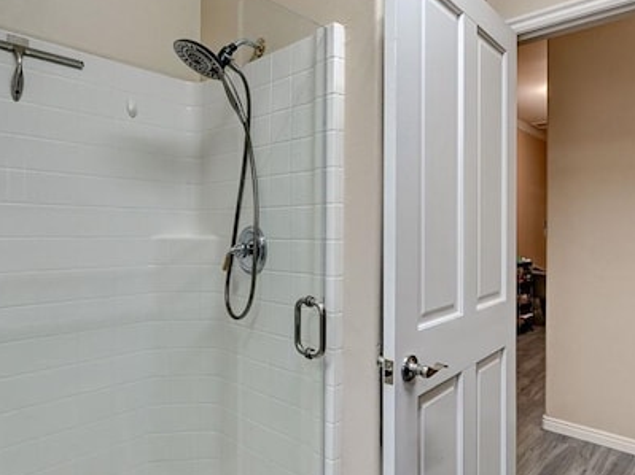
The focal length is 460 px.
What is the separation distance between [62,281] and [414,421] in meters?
1.23

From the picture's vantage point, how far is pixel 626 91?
7.89 feet

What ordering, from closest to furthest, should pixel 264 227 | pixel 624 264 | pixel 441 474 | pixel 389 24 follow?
pixel 389 24 < pixel 441 474 < pixel 264 227 < pixel 624 264

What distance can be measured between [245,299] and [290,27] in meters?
0.93

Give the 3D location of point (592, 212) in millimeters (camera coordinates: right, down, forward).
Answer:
(1645, -153, 2525)

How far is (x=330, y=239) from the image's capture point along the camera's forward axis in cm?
135

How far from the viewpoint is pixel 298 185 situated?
58.7 inches

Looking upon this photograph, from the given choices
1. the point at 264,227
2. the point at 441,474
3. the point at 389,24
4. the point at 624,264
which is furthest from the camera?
the point at 624,264

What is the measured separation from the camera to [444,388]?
1.27m

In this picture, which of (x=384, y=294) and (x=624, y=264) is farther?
(x=624, y=264)

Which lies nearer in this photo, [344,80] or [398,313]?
[398,313]

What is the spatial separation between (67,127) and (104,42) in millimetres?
335

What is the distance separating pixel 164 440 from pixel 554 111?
2.71m

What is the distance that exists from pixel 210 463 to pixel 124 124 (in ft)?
4.19

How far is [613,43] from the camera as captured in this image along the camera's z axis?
2.45 m

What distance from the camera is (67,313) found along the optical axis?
1673 mm

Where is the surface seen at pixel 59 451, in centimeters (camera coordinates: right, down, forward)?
(-80, 69, 163)

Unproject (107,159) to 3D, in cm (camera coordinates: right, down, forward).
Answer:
(-71, -27, 175)

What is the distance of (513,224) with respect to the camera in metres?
1.61

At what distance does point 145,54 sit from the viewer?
179 cm

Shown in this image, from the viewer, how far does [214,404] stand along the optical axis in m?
1.82

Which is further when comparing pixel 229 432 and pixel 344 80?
pixel 229 432

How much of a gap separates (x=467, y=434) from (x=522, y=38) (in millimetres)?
1439
